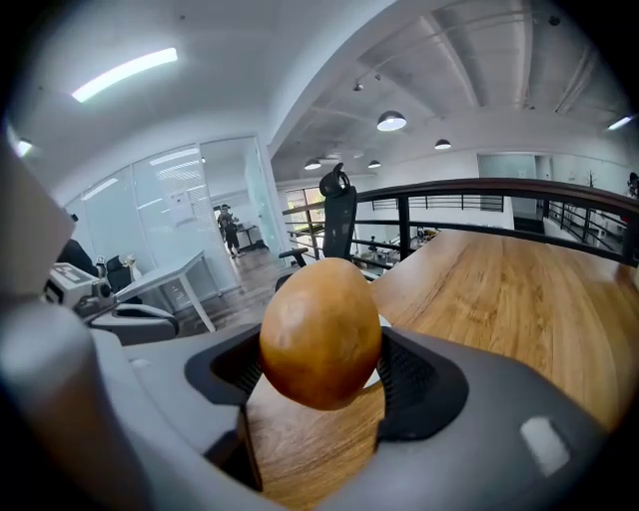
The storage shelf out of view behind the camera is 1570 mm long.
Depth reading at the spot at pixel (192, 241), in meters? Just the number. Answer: 1.82
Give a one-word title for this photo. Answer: Grasp
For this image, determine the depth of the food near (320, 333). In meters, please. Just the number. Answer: 0.06
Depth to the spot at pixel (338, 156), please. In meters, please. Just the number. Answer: 4.65
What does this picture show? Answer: A robotic gripper holds an orange-brown, egg-shaped object above a wooden table in a bright office with a railing and hanging lamps.
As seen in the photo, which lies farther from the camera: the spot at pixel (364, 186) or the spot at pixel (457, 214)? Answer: spot at pixel (364, 186)
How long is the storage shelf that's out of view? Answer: 1570 mm
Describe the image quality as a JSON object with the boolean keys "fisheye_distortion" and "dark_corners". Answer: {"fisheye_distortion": true, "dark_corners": true}
